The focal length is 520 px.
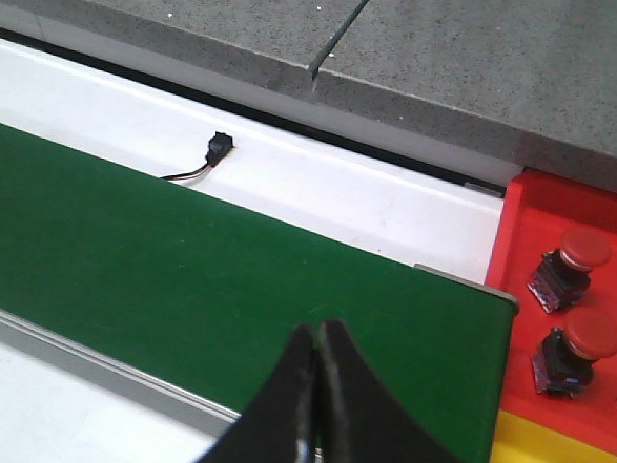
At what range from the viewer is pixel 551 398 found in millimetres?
393

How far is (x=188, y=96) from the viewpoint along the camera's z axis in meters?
0.610

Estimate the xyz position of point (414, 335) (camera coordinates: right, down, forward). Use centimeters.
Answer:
(7.2, 7.0, 35.2)

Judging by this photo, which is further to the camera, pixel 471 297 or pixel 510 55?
pixel 510 55

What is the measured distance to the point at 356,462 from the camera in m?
0.065

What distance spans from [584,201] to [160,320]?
393 mm

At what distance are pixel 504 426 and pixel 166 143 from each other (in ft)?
1.371

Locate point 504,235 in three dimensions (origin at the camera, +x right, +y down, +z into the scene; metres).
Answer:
(0.172, 0.004, 0.455)

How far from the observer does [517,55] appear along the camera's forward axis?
0.531 metres

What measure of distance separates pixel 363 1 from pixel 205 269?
38.1cm

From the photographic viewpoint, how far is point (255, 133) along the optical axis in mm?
575

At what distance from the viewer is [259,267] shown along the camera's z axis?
1.249 feet

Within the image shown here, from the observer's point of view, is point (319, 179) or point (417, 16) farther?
point (417, 16)

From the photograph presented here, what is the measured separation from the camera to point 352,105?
511 mm

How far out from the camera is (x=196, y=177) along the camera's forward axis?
528 mm

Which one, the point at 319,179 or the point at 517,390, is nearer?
the point at 517,390

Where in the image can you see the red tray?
(513, 219)

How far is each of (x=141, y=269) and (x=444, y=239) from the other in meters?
0.276
